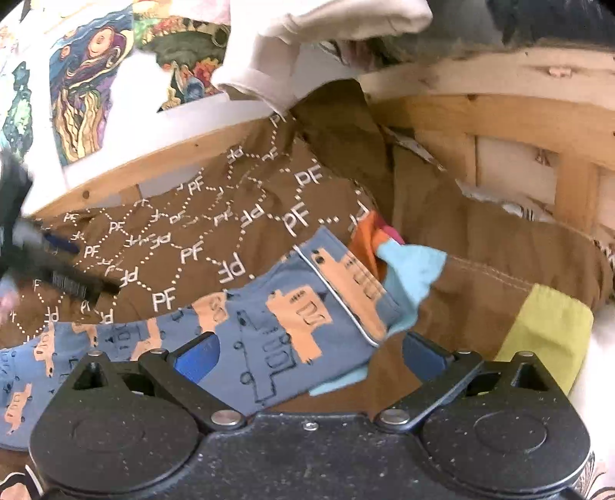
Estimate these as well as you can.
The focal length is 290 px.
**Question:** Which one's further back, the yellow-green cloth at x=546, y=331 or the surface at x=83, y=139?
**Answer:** surface at x=83, y=139

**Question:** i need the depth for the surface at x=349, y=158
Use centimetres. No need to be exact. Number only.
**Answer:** 37

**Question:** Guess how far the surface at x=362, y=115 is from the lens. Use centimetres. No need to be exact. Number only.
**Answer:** 40

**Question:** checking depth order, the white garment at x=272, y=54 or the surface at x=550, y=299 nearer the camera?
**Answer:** surface at x=550, y=299

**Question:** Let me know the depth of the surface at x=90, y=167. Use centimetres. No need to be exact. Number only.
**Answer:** 51

